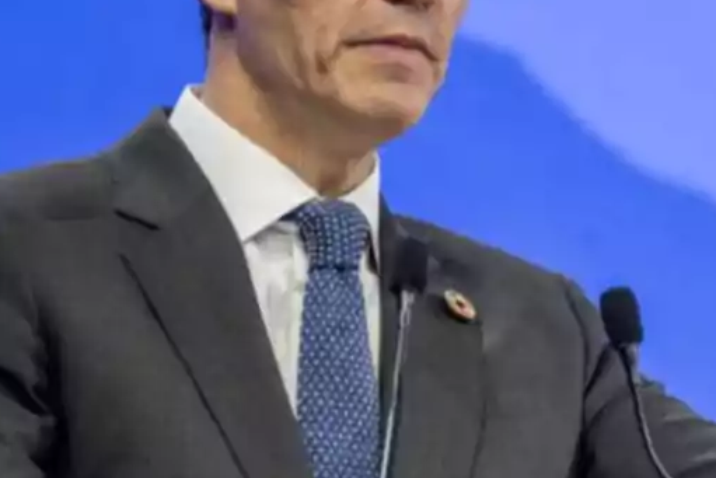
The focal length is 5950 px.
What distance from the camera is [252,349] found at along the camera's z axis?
16.0ft

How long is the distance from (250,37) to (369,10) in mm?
187

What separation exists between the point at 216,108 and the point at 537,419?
0.47 m

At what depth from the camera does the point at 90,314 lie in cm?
481

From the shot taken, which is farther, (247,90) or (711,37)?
(711,37)

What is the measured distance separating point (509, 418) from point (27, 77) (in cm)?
135

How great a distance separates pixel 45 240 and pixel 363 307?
0.34 meters

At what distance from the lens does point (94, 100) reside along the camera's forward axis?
6.38 metres

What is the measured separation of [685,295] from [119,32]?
0.79m

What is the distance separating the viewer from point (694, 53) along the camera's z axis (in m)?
6.92

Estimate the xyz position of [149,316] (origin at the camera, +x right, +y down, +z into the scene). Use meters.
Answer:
(-0.17, 0.06, 4.87)

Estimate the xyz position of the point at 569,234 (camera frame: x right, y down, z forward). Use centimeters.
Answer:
(24, 0, 670)

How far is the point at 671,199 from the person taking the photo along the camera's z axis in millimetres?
6824

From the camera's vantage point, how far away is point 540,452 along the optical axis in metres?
5.10

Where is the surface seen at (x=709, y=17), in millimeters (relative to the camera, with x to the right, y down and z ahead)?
(411, -259, 6948)

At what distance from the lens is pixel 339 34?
5.23 m

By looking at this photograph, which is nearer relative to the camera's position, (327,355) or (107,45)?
(327,355)

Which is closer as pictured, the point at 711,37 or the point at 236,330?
the point at 236,330

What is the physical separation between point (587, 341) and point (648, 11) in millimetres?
1523

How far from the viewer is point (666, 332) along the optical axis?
677cm

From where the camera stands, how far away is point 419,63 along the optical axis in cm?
522
